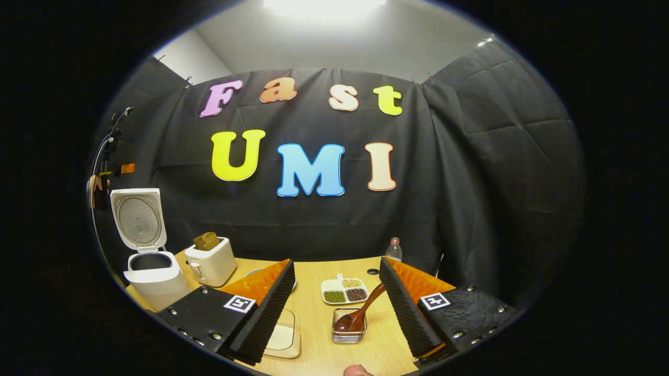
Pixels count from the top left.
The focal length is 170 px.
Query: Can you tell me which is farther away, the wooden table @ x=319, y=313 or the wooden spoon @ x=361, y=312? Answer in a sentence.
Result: The wooden table is deeper.
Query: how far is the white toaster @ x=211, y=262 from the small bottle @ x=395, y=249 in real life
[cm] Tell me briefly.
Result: Roughly 63.9 cm in a straight line.
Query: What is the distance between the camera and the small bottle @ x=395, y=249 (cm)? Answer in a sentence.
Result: The camera is 50.5 cm from the small bottle @ x=395, y=249.
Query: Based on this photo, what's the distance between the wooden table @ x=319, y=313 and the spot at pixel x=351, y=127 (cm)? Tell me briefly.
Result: About 98.0 cm apart.
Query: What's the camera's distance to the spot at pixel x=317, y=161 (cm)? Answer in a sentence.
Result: The spot at pixel x=317, y=161 sits about 86.6 cm away.
